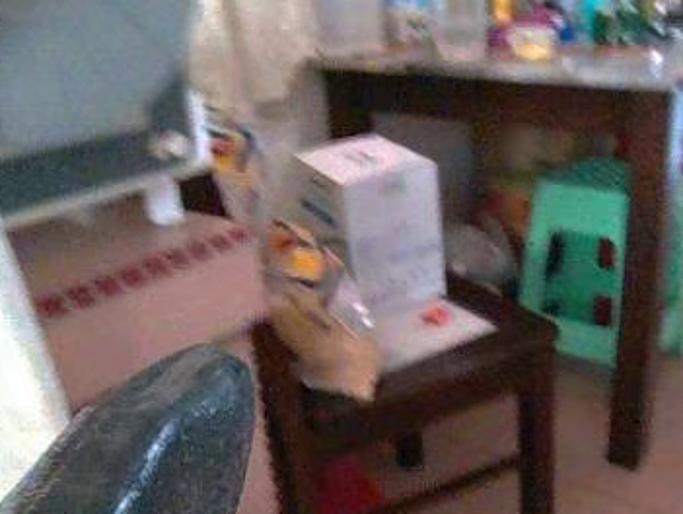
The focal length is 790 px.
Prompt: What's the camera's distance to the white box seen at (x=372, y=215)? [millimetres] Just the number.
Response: 968

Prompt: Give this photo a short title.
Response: Box on a dark wooden seat

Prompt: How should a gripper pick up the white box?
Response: Grip opposite sides gently and lift straight up

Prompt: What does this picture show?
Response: A blurry indoor scene shows a white box on a dark wooden chair or stool, with a cluttered table and a green plastic stool behind it.

